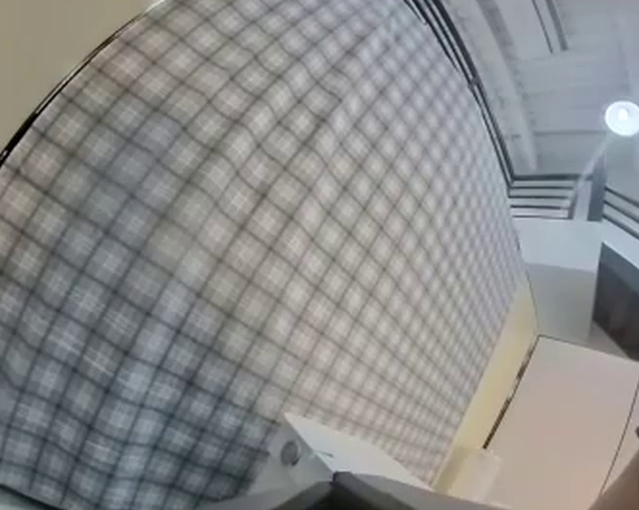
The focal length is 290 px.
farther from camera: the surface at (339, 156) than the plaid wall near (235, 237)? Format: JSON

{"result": true}

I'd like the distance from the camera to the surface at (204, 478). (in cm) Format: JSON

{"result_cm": 51.0}

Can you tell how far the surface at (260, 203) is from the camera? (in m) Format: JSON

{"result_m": 0.634}

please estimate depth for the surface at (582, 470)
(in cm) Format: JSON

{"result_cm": 118.3}

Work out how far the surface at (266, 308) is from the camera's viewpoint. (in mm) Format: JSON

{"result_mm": 624}

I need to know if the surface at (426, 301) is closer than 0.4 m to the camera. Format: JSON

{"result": false}

